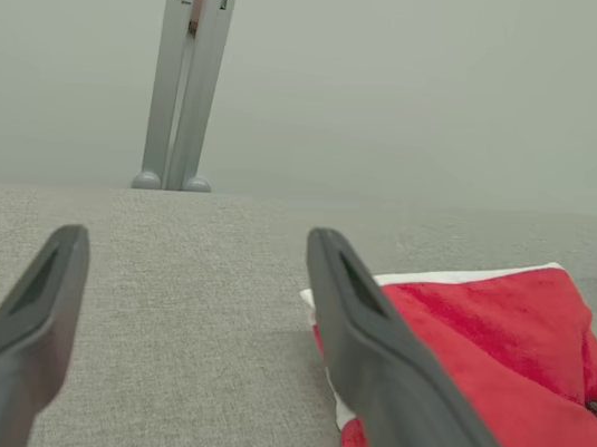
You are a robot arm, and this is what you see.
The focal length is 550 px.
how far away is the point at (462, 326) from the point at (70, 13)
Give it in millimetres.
539

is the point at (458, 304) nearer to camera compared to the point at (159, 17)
yes

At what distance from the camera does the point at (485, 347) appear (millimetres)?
280

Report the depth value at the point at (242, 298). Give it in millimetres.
317

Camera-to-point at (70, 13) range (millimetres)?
586

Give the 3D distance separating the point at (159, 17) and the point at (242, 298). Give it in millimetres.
447

